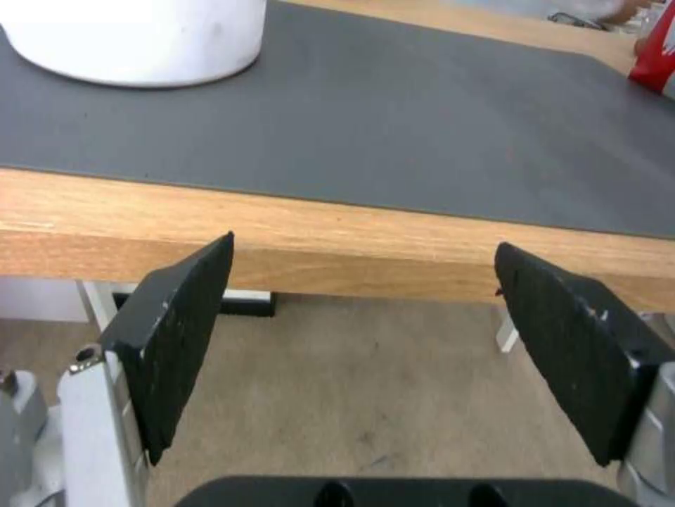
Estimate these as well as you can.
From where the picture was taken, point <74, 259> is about 15.3cm away.
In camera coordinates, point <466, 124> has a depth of 28.0cm.
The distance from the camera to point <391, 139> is 24.5cm.
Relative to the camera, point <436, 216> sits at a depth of 19.2cm.
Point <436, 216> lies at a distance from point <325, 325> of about 86.6cm.
